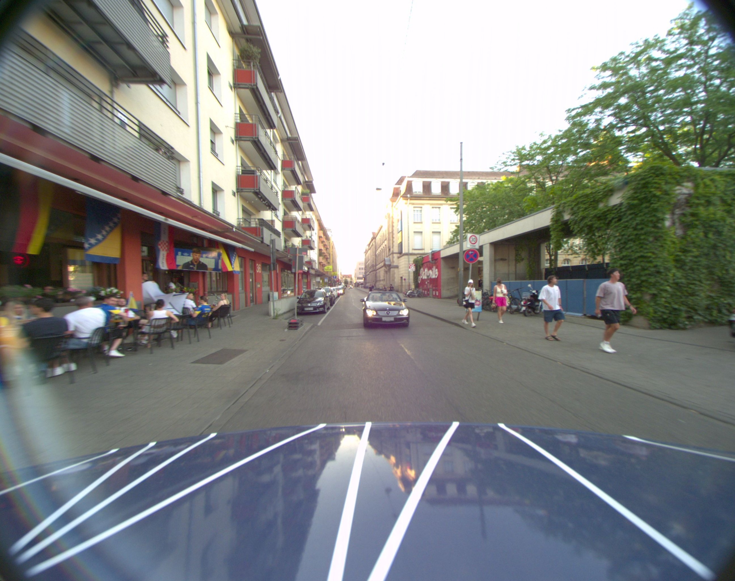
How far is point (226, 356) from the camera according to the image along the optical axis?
6361 mm

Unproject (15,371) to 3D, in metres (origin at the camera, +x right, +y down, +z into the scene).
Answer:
(-4.92, 1.08, 3.59)

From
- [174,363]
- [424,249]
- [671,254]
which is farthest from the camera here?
[424,249]

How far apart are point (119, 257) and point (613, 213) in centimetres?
1758

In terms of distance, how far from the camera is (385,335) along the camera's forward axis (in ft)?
28.8

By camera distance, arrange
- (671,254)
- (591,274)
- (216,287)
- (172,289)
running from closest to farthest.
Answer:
(671,254)
(172,289)
(216,287)
(591,274)

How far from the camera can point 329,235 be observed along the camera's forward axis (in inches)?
2785

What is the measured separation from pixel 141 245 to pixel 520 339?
1211 centimetres

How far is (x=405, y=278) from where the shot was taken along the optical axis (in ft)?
152

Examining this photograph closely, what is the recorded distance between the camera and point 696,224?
805 cm

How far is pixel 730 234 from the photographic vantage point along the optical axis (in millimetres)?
8105

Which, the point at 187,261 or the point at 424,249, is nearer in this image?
the point at 187,261

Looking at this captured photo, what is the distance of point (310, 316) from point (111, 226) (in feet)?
31.4

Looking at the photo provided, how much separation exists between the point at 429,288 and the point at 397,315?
21705 mm

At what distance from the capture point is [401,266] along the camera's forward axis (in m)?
49.9

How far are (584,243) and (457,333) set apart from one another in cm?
614

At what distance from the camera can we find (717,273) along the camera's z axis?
26.6ft

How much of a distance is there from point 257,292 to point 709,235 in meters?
20.3

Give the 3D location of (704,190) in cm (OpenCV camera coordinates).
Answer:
(1048, -321, 807)

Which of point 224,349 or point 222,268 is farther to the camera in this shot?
point 222,268

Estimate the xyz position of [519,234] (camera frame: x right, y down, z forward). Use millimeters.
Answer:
(8213, -3197, 14127)

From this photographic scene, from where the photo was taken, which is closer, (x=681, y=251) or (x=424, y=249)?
(x=681, y=251)

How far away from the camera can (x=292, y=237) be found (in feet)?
89.0
